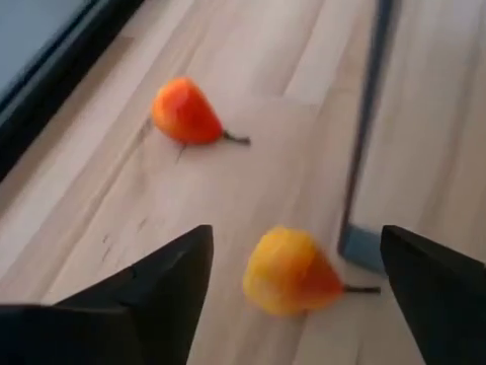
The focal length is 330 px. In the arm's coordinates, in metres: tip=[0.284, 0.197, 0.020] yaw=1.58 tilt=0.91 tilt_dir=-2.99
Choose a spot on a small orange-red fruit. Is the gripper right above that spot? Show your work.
Small orange-red fruit: pixel (288, 274)
Where the gripper would land: (302, 250)
Offset right in the image: about -0.006 m
Offset up in the image: about -0.008 m
Image right, in the arm's axes = (cos(yaw), sin(yaw)) = (cos(1.58), sin(1.58)) = (-0.009, 1.000)
Image up, in the arm's axes = (-sin(yaw), cos(yaw)) = (-1.000, -0.009)
Move = offset right * image right + offset up * image up = -0.006 * (-0.009, 1.000) + (-0.008) * (-1.000, -0.009) = (0.008, -0.006) m
Target = tip + move = (0.284, 0.197) + (0.008, -0.006) = (0.292, 0.191) m
Distance to move = sqrt(0.008^2 + (-0.006)^2) = 0.010 m
Lined up (within 0.02 m)? 0.010 < 0.02, so yes
